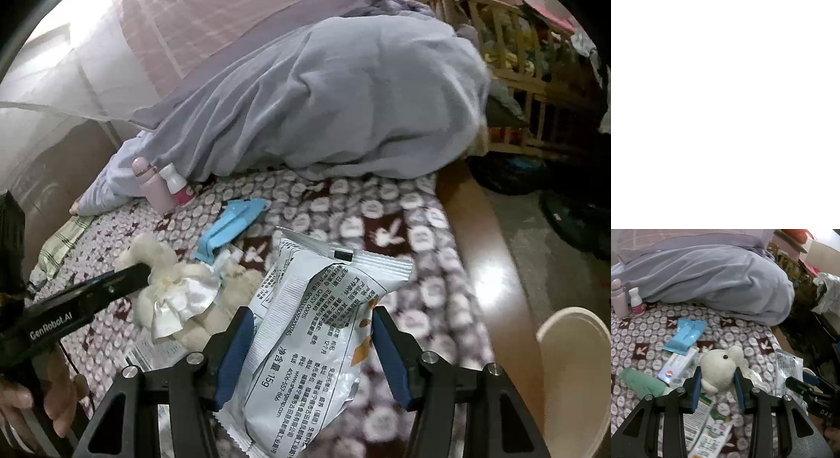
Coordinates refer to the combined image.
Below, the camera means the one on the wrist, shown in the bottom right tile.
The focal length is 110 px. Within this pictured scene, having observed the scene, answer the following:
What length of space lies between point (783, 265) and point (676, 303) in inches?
35.53

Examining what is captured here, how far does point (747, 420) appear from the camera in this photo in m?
0.178

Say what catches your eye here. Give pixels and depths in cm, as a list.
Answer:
- white plush toy [719,370]: 10.0 cm
- white box [679,366]: 22.1 cm
- blue packet [686,338]: 25.4 cm
- green-printed carton [708,428]: 13.5 cm

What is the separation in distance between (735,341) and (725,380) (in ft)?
0.700

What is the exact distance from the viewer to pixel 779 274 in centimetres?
26.4

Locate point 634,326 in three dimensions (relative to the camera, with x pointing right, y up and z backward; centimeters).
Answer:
(-30.4, 5.9, -26.9)

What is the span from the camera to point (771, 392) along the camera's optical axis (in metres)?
0.224

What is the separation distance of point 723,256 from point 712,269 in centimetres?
6.9

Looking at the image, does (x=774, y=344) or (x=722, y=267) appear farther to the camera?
(x=774, y=344)

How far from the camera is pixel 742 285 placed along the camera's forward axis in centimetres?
26.2

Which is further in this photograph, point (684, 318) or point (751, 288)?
point (684, 318)

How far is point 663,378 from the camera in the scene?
0.637 feet

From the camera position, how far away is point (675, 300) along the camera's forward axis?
31.6cm

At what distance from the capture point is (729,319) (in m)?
0.362

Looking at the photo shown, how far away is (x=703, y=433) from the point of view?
12.5 centimetres

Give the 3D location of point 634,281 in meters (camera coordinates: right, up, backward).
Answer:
(-0.323, 0.228, -0.236)

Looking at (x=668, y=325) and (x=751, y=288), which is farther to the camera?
(x=668, y=325)

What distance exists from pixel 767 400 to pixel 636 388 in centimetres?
21.5
